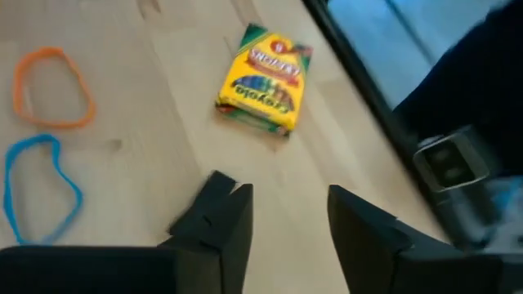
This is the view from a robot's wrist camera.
**Question:** If the gripper were to line up with the yellow-and-green crayon box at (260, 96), would it shift left or right?
**Answer:** left

**Question:** In the image seen by the wrist camera, must the arm shift upward or downward to aim at the yellow-and-green crayon box?
**Answer:** up

